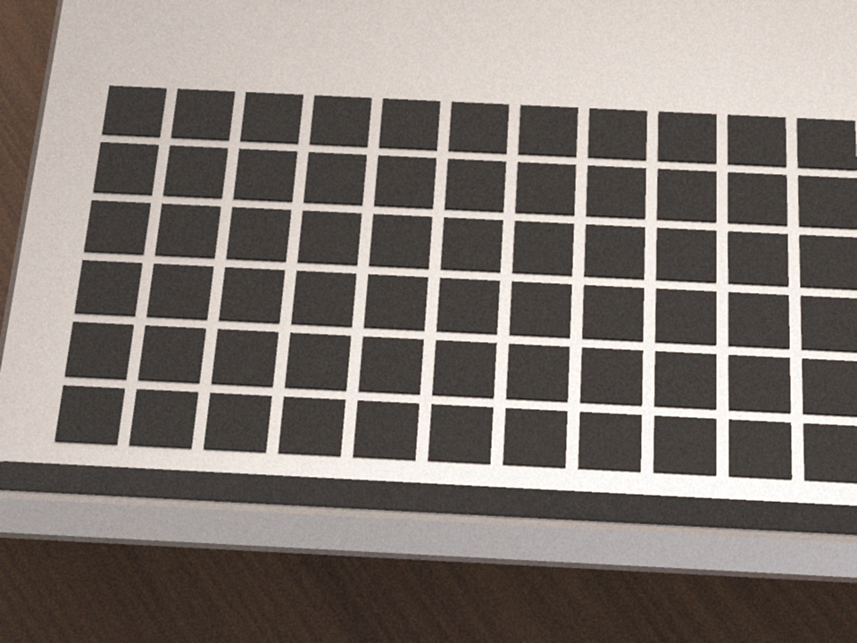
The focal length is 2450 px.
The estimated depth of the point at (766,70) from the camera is 68.2 cm.
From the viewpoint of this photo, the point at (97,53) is 68.6 cm away.
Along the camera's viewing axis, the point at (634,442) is 62.2 cm out.
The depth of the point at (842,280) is 64.6 cm.
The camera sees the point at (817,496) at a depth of 61.5 cm.
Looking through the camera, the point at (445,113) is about 67.5 cm away.
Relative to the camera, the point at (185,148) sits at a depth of 66.8 cm.
